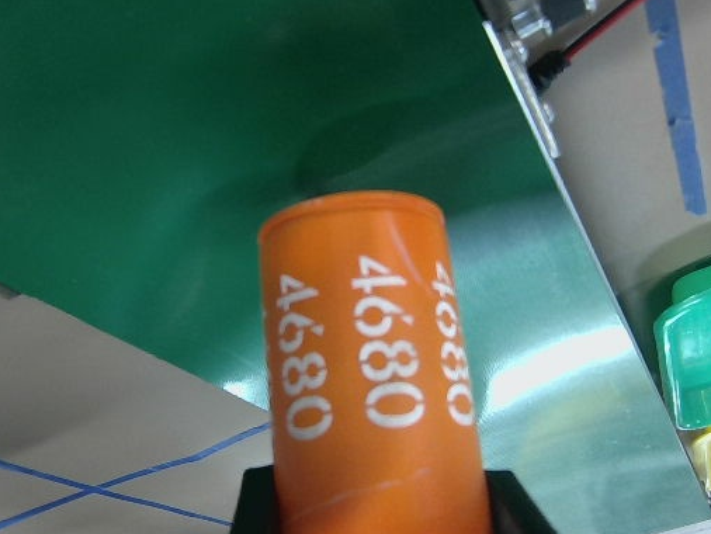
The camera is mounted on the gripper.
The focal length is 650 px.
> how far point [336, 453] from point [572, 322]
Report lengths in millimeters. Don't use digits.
one hundred fifty-nine millimetres
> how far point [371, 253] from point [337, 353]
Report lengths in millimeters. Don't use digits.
twenty-two millimetres
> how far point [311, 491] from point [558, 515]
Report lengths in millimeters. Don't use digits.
four hundred sixty millimetres
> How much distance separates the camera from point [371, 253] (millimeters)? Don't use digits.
one hundred thirty-nine millimetres
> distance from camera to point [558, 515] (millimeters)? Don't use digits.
five hundred twenty-eight millimetres
